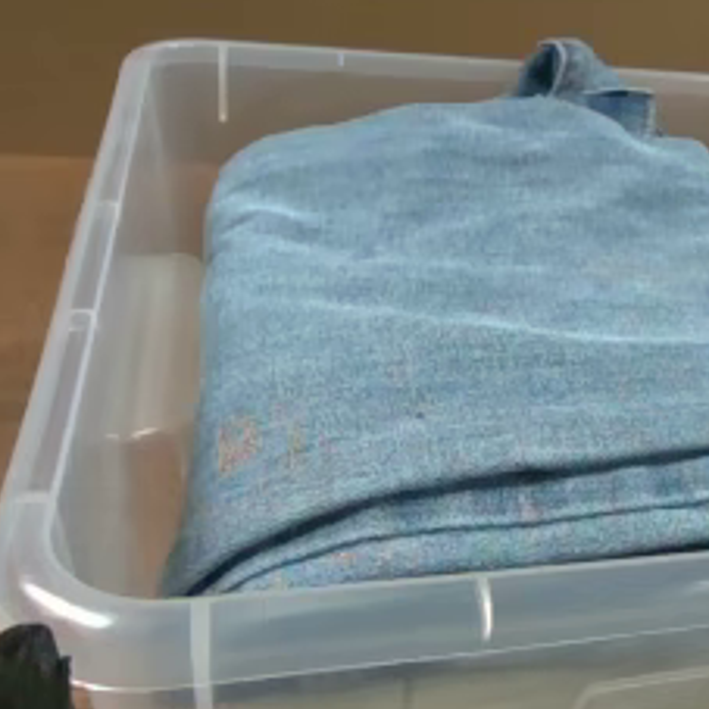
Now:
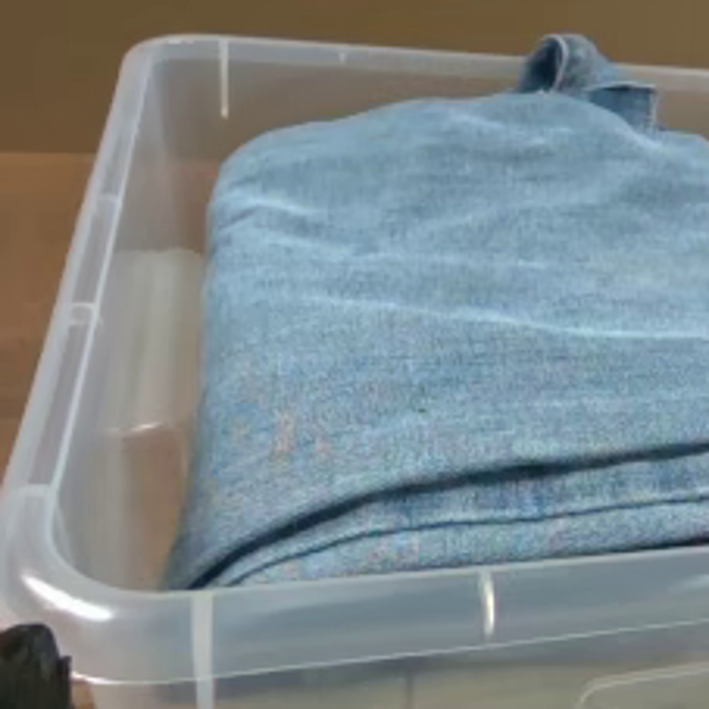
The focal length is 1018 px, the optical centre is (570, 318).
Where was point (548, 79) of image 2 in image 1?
[545, 84]
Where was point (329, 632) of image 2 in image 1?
[327, 638]
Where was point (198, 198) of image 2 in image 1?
[196, 202]
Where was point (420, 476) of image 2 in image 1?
[418, 481]
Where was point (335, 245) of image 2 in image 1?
[333, 250]
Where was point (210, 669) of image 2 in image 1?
[209, 676]
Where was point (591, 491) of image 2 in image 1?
[589, 497]
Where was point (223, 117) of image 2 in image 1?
[221, 121]
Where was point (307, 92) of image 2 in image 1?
[306, 96]
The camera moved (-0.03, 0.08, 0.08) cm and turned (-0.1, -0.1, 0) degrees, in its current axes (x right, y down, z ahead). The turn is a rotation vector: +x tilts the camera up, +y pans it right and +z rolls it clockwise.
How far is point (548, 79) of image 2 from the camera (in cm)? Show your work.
In image 1: (545, 84)
Lens distortion: small
Without the rotation = (545, 84) rotated by (0.1, 0.1, 0) degrees = (547, 82)
Parallax in y = 82 − 79 = 3 px, too small to triangulate
Depth ≈ 37.5 cm
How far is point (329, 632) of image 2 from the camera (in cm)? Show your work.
In image 1: (327, 638)
Lens distortion: small
Without the rotation = (327, 638) rotated by (0.1, 0.1, 0) degrees = (329, 636)
Parallax in y = 636 − 632 = 4 px, too small to triangulate
Depth ≈ 15.2 cm
